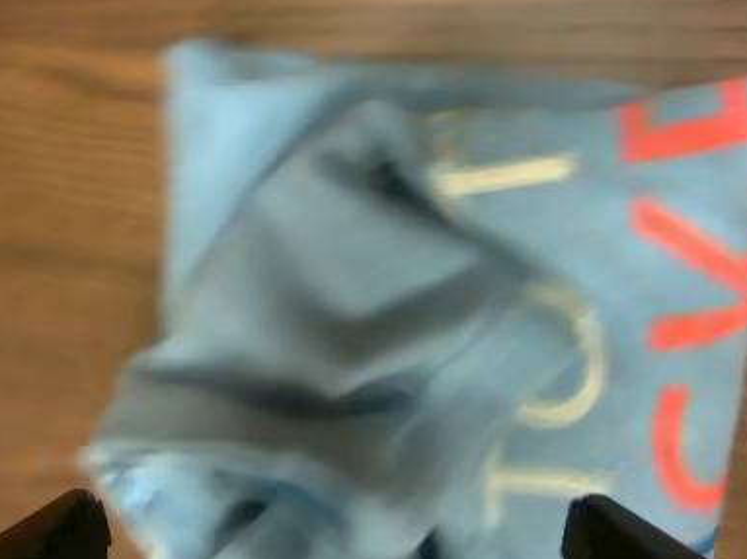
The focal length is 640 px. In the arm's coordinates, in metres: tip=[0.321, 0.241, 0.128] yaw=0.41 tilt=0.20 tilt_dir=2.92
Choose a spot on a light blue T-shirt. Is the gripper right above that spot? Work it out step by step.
Light blue T-shirt: at (457, 281)
Going straight down, the gripper lands at: (386, 323)
Gap right in the picture: about 0.019 m
Gap up in the picture: about 0.011 m
Picture right, in the arm's axes = (cos(yaw), sin(yaw)) = (cos(0.41), sin(0.41)) = (0.917, 0.399)
Picture up, in the arm's axes = (-sin(yaw), cos(yaw)) = (-0.399, 0.917)
Move = gap right * picture right + gap up * picture up = 0.019 * (0.917, 0.399) + 0.011 * (-0.399, 0.917) = (0.013, 0.018) m
Goal = tip + move = (0.321, 0.241) + (0.013, 0.018) = (0.334, 0.259) m
Length of the move = sqrt(0.013^2 + 0.018^2) = 0.022 m
Lined up (within 0.02 m)? 0.022 >= 0.02, so no
